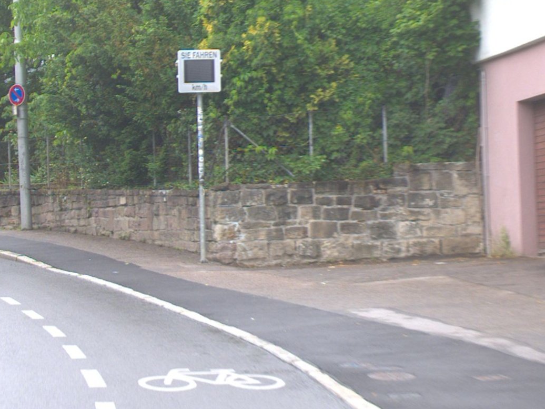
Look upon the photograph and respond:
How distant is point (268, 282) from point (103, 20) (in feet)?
31.2

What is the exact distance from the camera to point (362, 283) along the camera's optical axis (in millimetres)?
21946

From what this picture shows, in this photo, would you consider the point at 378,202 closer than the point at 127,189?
Yes

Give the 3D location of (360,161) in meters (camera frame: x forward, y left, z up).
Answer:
(27.17, -1.31, 0.63)

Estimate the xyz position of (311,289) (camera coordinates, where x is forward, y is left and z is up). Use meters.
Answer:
(21.27, -0.45, -0.99)

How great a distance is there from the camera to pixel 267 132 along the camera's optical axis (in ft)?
88.6

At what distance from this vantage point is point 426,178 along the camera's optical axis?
2658 cm

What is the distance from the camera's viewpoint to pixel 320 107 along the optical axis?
2720 cm

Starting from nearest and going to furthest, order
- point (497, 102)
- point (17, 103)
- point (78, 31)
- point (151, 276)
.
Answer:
point (151, 276) → point (497, 102) → point (78, 31) → point (17, 103)

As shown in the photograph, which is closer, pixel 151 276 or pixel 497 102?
pixel 151 276

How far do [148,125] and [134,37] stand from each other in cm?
266

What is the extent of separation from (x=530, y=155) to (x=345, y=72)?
3.60 m

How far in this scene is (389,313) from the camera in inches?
700

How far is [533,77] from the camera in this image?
2466 cm

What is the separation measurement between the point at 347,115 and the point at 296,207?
1.66 meters

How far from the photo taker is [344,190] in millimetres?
26643

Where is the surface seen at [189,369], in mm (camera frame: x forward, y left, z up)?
(13392, 616, -1213)

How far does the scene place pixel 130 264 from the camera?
1040 inches

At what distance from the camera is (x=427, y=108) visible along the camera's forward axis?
2787 cm

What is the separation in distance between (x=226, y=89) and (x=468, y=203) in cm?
391

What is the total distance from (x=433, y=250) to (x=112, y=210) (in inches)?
322

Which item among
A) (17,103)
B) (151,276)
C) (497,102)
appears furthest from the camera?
(17,103)

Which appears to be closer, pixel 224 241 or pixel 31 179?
pixel 224 241
